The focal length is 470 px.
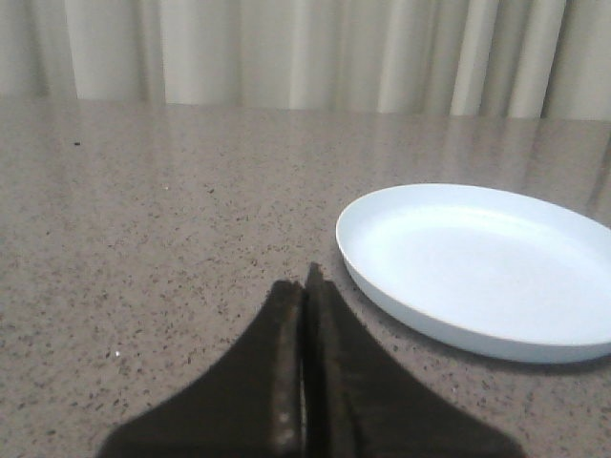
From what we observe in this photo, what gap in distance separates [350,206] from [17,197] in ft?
0.852

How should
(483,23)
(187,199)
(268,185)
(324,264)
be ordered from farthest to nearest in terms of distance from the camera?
1. (483,23)
2. (268,185)
3. (187,199)
4. (324,264)

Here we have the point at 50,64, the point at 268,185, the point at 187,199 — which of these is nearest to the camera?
the point at 187,199

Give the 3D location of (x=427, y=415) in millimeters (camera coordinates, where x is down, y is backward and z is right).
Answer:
(28, -63, 16)

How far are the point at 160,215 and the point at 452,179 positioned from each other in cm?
26.6

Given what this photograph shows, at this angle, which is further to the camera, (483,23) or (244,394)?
(483,23)

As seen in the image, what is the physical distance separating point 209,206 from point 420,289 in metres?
0.177

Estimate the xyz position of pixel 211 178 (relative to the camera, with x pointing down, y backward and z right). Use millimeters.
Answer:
(-26, -420, -85)

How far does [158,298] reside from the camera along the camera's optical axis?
25.5 cm

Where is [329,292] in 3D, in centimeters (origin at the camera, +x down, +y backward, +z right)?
(1.9, -10.5, 0.5)

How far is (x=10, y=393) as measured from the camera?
0.193 m

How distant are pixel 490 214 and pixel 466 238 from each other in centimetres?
4.0

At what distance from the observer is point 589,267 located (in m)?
0.300

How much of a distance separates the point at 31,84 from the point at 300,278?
1.998 ft

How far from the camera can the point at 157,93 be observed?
689 mm

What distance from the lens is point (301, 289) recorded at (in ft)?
0.367

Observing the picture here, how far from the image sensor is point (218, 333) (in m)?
0.231

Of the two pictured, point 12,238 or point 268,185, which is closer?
point 12,238

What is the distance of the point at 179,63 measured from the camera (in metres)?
0.657

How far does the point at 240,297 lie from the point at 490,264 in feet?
0.526

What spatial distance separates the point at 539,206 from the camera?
0.348m

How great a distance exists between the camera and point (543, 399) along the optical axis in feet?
0.660
